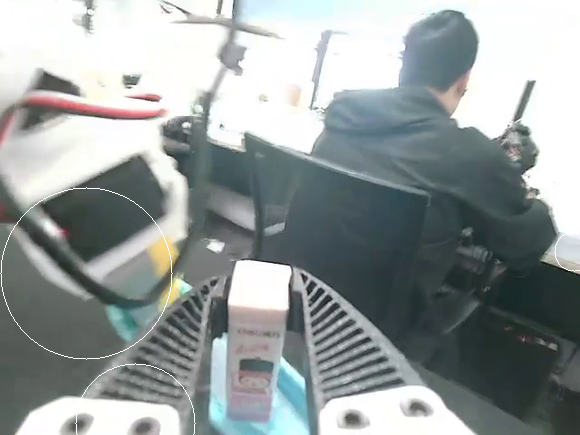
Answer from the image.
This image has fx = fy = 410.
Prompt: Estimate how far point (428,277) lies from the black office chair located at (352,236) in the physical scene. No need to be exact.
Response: About 180 millimeters.

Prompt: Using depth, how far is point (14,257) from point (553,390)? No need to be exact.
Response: About 1593 millimeters.

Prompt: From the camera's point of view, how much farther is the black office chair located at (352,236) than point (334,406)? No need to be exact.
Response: About 673 millimeters.

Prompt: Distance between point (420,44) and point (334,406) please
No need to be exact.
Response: About 880 millimeters.

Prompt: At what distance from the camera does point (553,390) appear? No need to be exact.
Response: About 1365 millimeters.

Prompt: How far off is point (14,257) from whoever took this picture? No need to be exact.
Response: About 486 millimeters.

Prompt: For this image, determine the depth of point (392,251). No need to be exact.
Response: About 728 millimeters.

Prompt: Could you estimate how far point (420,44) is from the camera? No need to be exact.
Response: About 830 millimeters.

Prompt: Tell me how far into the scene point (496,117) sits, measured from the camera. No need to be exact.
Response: About 2077 millimeters.

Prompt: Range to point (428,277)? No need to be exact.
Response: About 797 millimeters.

